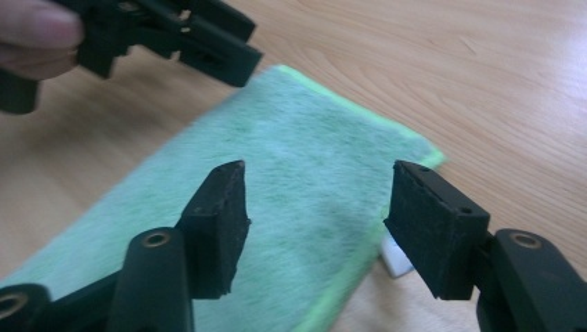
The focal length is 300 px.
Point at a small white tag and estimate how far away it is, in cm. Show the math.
Position in the image: (396, 262)
Opposite edges: (382, 241), (404, 274)
Size in pixels = sqrt((404 - 382)^2 + (274 - 241)^2) = 40 px
Physical size: about 1.6 cm
Depth = focal length * physical size / size in pixels = 300 * 1.6 / 40 = 12.0 cm
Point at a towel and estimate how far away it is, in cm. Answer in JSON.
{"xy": [298, 145], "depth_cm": 17.1}
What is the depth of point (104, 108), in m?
0.213
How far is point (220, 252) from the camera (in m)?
0.071
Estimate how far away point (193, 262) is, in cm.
7.1
